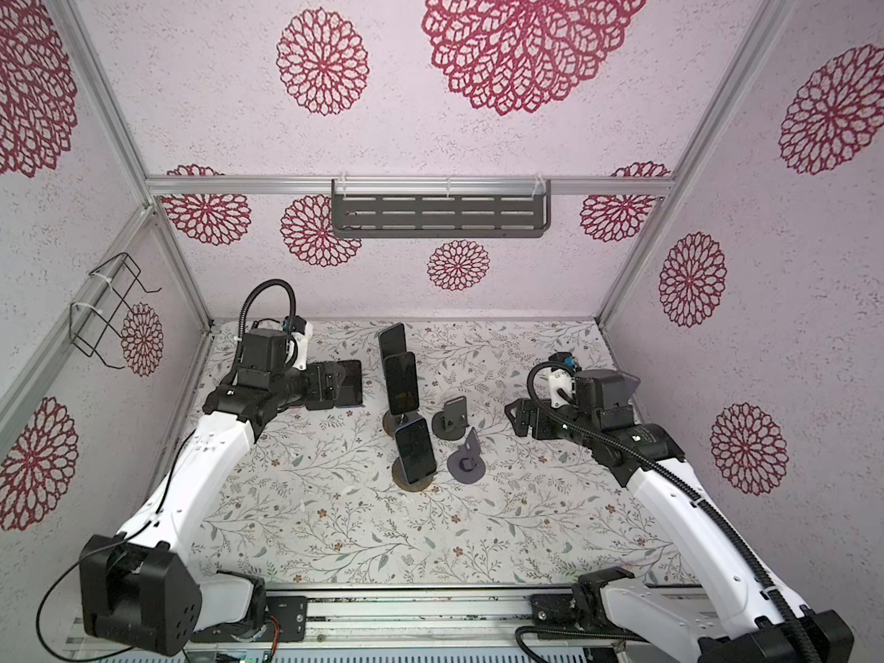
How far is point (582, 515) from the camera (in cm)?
88.0
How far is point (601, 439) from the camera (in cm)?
53.8
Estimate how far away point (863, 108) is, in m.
0.597
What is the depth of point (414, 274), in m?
1.174
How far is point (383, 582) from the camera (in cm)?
79.7
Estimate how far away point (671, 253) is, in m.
1.006
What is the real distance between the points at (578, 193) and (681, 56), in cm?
29.1
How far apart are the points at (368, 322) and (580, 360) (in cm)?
59.9
